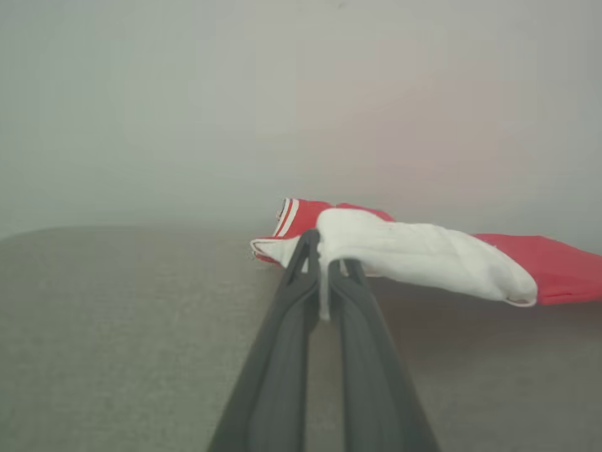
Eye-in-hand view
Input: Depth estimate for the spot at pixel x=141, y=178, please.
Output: Around 20.9 in.
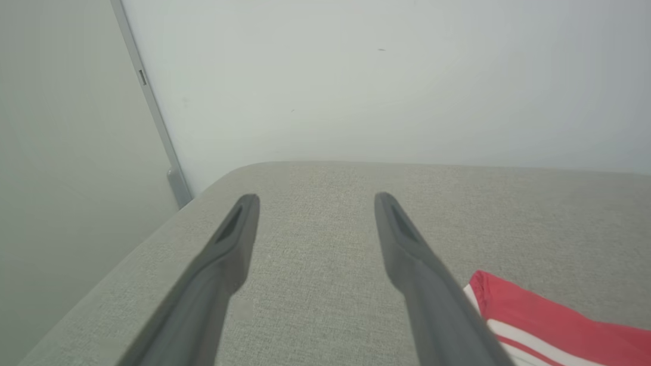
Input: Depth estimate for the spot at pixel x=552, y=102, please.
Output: Around 21.0 in.
